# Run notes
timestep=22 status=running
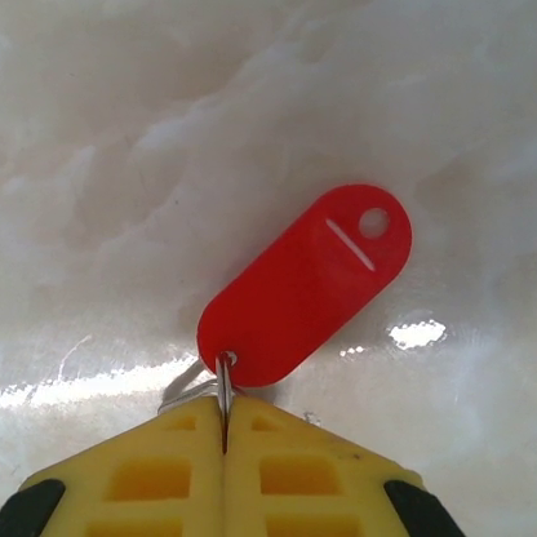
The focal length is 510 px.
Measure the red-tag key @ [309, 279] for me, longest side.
5.1 cm
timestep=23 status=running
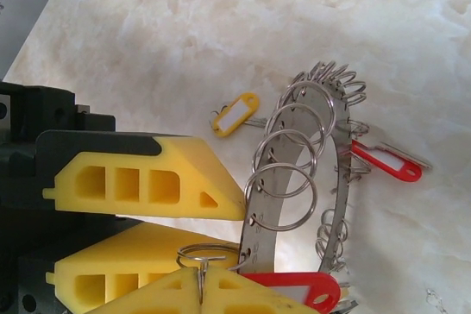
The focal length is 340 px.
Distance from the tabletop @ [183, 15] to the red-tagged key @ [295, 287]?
33.2 cm
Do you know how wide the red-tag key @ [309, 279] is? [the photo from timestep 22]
2.2 cm
